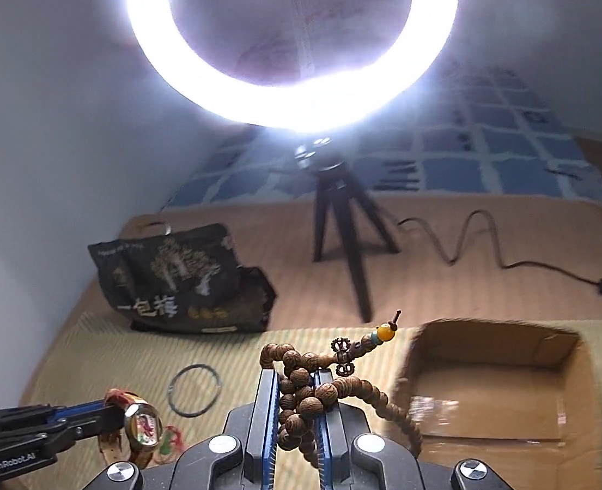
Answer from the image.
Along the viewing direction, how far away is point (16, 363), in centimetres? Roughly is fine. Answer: 42
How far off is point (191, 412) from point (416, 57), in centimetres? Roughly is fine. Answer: 42
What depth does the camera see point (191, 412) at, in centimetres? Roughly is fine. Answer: 33
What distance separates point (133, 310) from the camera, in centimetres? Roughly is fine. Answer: 42
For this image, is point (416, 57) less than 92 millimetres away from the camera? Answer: No.
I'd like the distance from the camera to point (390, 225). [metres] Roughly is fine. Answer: 0.49
